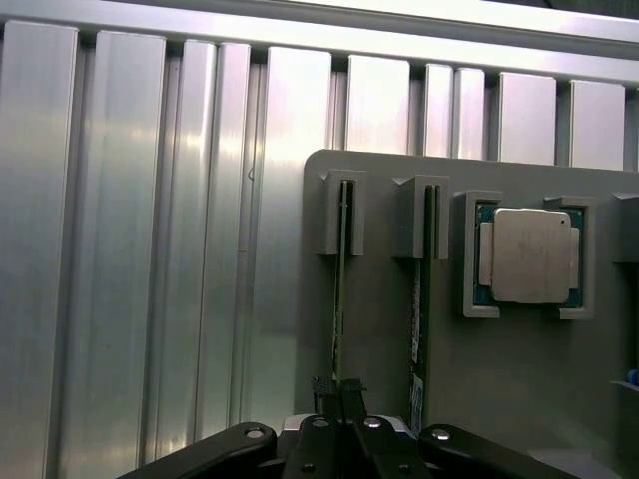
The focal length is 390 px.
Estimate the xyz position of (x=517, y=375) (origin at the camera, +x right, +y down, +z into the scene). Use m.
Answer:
(0.097, 0.064, 0.189)

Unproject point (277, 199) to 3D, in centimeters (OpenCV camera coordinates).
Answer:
(-2.0, -2.1, 18.7)

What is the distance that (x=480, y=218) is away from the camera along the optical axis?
181 millimetres

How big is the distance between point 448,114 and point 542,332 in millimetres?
118

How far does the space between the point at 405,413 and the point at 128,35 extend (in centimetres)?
22.1

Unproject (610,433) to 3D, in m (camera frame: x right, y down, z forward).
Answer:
(0.146, 0.095, 0.194)

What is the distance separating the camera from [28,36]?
0.18 metres

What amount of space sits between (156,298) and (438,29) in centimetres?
19.5

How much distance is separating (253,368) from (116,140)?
0.409 feet

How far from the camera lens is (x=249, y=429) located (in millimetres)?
102

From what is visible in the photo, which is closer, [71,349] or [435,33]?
[71,349]

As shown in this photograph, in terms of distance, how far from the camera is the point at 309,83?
0.630 ft

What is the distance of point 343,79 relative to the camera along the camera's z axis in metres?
0.20

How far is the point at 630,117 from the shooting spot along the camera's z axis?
8.34 inches

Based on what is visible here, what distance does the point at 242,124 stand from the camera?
0.620 ft

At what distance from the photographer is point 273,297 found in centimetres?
18.4

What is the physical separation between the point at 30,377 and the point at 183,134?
0.13 m

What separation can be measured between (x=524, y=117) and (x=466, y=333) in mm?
116

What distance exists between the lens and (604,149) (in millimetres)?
206

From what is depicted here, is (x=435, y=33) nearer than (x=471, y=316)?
No
